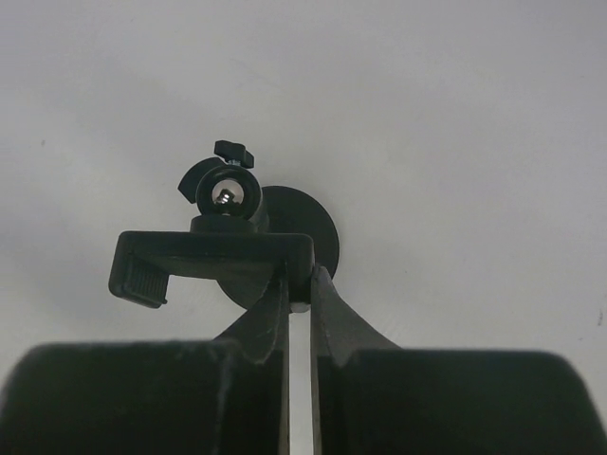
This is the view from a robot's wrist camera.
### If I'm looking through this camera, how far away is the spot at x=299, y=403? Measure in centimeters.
30.3 centimeters

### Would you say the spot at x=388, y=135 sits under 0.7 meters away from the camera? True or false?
True

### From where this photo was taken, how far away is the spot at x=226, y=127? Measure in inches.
14.0 inches

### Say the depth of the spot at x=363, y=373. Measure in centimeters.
3.5 centimeters

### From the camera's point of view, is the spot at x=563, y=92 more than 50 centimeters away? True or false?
False

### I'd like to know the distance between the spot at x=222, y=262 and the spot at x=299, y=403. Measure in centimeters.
21.5 centimeters

